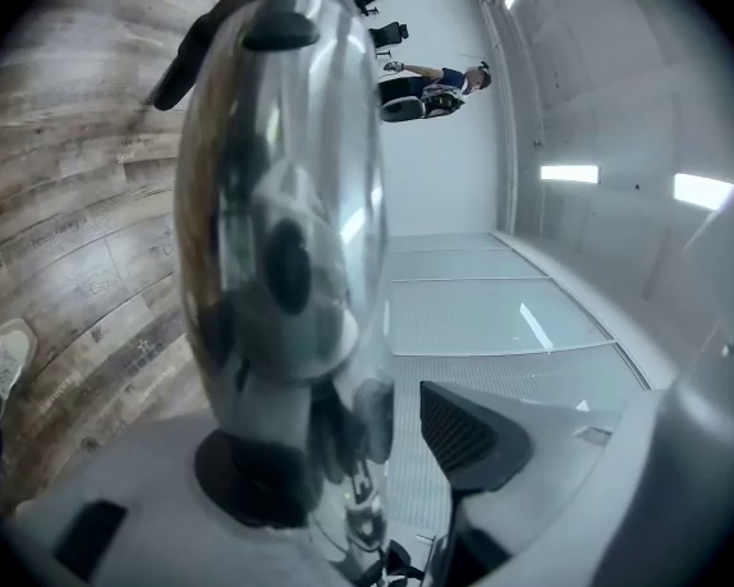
Measured from the camera, the surface at (535, 265) is 206 centimetres away.
Measured from the camera, the surface at (482, 152) is 294 centimetres away.
Of the pair the surface at (404, 388) and the surface at (450, 303), the one farther out is the surface at (450, 303).
In this image, the depth of the surface at (460, 160) is roughly 312 centimetres.
Of the surface at (390, 137) and the surface at (404, 264), nearest the camera position is the surface at (404, 264).
The Euclidean distance from the surface at (482, 152) to the surface at (535, 265) measures 253 centimetres.
